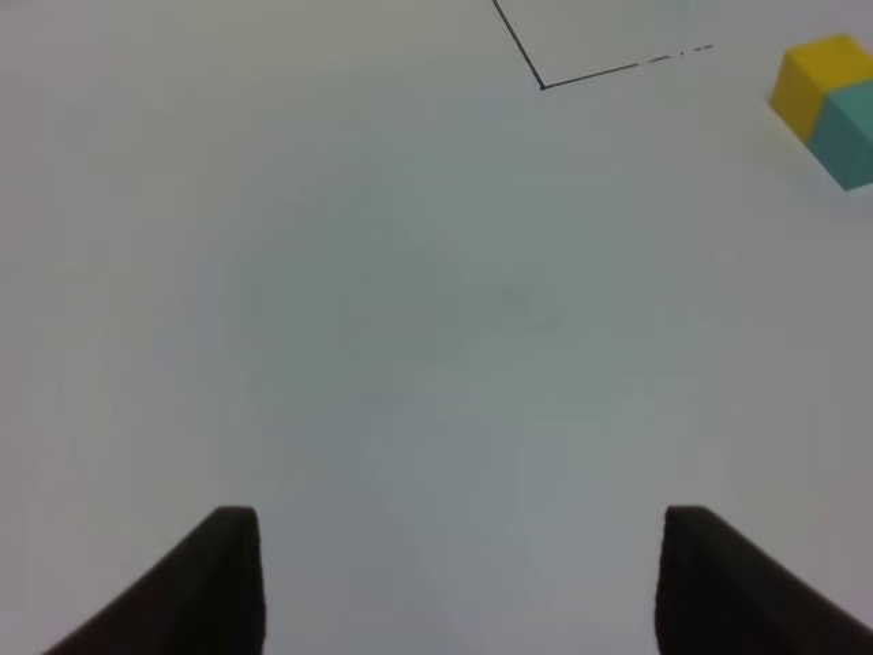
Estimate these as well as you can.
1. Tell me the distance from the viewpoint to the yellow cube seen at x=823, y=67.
18.7 inches
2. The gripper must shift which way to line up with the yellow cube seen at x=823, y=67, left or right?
right
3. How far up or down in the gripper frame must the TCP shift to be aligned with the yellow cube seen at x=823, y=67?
up 1.1 inches
